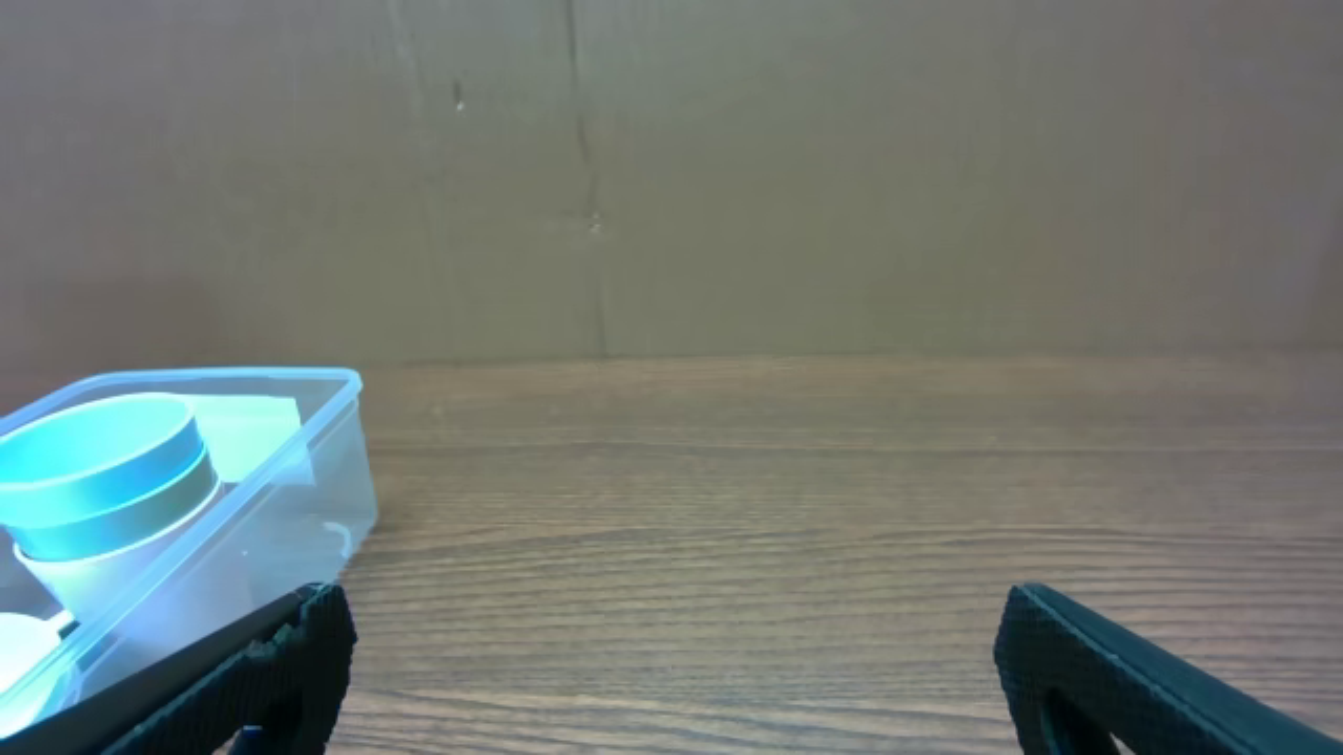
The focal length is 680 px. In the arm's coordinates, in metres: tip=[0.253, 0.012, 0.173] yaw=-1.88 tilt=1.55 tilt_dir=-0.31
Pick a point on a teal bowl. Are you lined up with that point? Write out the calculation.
Teal bowl: at (105, 481)
Where the gripper would land, going straight down: below the image
Error right in the image ≈ -0.233 m
Error up in the image ≈ 0.155 m
Image right, in the arm's axes = (cos(yaw), sin(yaw)) = (cos(-1.88), sin(-1.88)) = (-0.304, -0.953)
Image up, in the arm's axes = (-sin(yaw), cos(yaw)) = (0.953, -0.304)
Move = error right × image right + error up × image up = -0.233 × (-0.304, -0.953) + 0.155 × (0.953, -0.304) = (0.219, 0.175) m
Goal = tip + move = (0.253, 0.012) + (0.219, 0.175) = (0.472, 0.187) m
Length of the move = √(0.219² + 0.175²) = 0.280 m
Lined up (within 0.02 m)? 0.280 ≥ 0.02, so no
